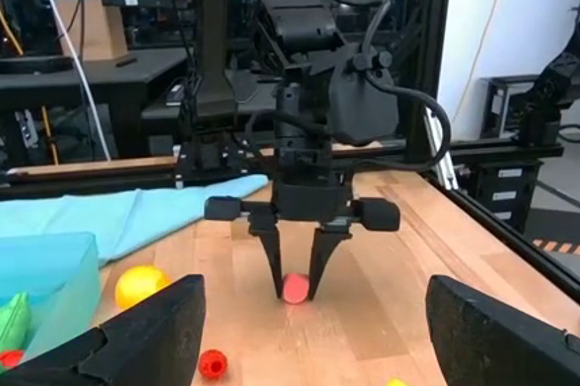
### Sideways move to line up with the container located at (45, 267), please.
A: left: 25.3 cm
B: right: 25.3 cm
A: left: 25.3 cm

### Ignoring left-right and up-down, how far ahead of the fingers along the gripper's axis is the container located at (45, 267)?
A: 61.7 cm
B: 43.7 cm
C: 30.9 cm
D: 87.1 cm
C: 30.9 cm

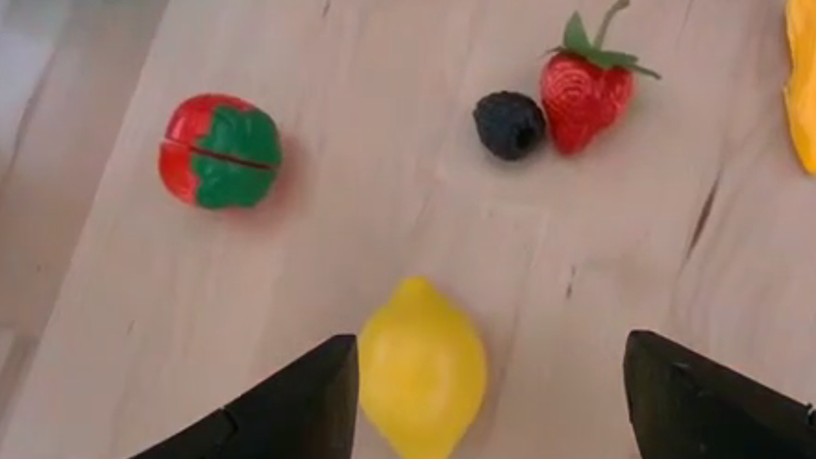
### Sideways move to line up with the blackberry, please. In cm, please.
Right: 2.0 cm.

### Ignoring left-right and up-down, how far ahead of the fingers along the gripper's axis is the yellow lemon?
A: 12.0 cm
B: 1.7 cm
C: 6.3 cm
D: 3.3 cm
C: 6.3 cm

